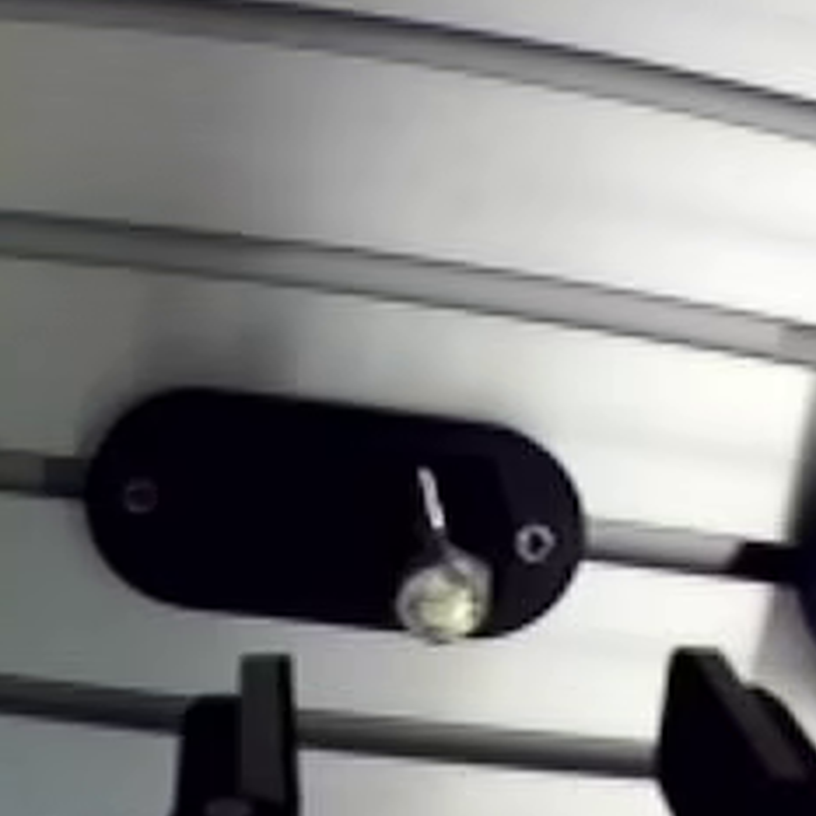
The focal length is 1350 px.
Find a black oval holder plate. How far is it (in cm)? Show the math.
Pixel: (253, 492)
Edges: (85, 486), (582, 541)
Size in pixels = sqrt((582 - 85)**2 + (541 - 486)**2) = 500 px
Real size ~ 10.5 cm
Distance from the camera = focal length * real size / size in pixels = 1350 * 10.5 / 500 = 28.4 cm
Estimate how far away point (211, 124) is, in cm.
26.5
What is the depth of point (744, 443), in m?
0.284
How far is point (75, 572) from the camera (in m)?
0.288
